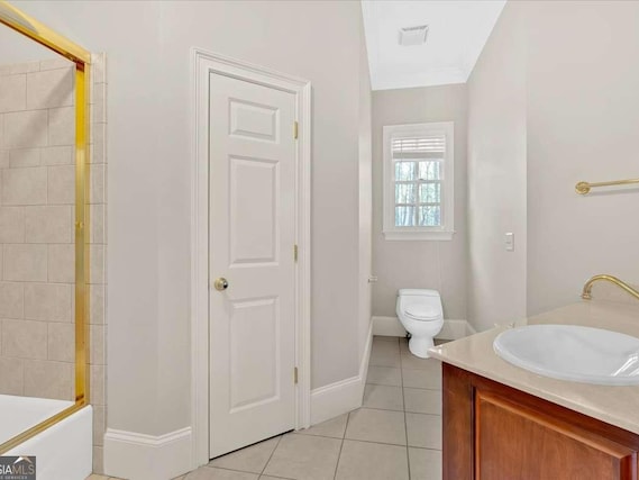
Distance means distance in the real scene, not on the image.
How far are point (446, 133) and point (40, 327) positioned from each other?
11.8 ft

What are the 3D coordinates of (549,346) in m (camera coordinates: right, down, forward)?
(0.75, 0.35, 1.05)

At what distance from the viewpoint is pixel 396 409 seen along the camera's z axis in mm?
2084

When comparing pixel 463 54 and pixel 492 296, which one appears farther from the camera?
pixel 463 54

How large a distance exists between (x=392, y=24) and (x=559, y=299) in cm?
241

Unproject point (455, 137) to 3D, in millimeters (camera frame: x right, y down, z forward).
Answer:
(1428, -1073, 3378)

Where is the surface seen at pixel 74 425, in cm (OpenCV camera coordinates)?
(-109, 82, 145)

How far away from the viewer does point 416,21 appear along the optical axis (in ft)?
8.61

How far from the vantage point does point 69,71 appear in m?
1.60

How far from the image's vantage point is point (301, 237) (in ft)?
6.14

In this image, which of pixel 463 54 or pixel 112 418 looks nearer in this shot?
pixel 112 418

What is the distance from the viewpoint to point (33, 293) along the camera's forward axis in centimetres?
167

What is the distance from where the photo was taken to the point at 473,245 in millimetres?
3071

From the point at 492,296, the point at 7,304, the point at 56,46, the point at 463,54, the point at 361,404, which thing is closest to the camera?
the point at 56,46

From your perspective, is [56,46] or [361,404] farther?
[361,404]

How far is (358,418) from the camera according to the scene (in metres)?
1.98

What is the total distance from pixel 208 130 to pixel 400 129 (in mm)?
2442

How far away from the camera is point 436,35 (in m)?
2.80

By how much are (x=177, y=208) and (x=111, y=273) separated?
17.0 inches

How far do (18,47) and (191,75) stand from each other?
0.96 metres

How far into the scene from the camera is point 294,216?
185 centimetres

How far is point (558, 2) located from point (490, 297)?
6.40ft

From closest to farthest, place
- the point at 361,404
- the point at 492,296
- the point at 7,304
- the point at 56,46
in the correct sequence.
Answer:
1. the point at 56,46
2. the point at 7,304
3. the point at 361,404
4. the point at 492,296
